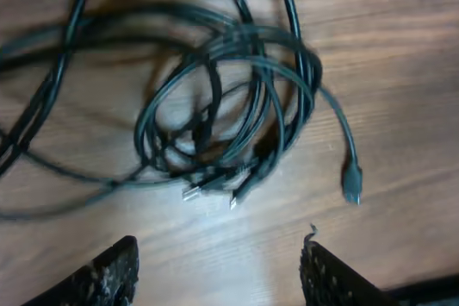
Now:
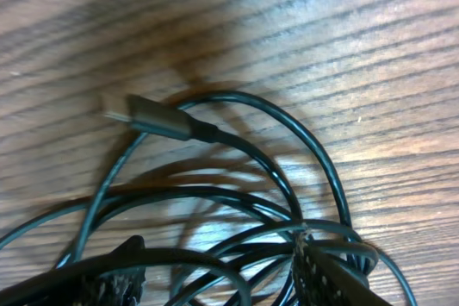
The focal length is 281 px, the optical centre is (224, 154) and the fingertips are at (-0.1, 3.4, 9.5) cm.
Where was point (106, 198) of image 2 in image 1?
[81, 20]
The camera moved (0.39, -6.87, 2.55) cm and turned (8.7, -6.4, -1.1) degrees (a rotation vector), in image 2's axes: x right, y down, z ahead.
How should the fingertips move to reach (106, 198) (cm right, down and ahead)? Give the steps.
In image 1: (81, 20)
Lens distortion: small
Corrected for the turn = (81, 20) rotated by (-8.7, 6.4, 1.1) degrees = (127, 72)
Shift in y = 72 - 198 = -126 px
Pixels from centre = 72 - 154 = -82 px
Depth = (focal length · move down - pixels from centre · move ahead) / shift = (281 · (-6.87) - (-82) · 2.55) / (-126) = (-1930.47 - (-209.1)) / (-126) = -1721.37 / (-126) = 13.7 cm
Right of the camera = (x - centre x) · depth / focal length = (106 - 224) · 13.7 / 281 = -5.8 cm
Down from the camera = (y - centre y) · depth / focal length = (198 - 154) · 13.7 / 281 = 2.1 cm
Offset = (right, down, depth) - fingertips = (-5.8, 2.1, 13.7) - (-0.1, 3.4, 9.5) = (-5.7, -1.3, 4.2) cm
Between the fingers? no
